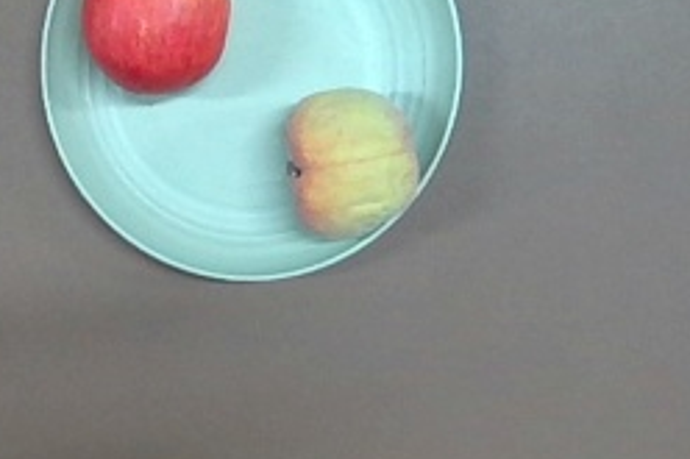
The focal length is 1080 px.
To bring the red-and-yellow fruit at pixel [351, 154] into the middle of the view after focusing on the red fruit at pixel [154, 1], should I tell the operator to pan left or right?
right

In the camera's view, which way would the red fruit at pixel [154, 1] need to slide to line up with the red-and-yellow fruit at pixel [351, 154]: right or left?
right

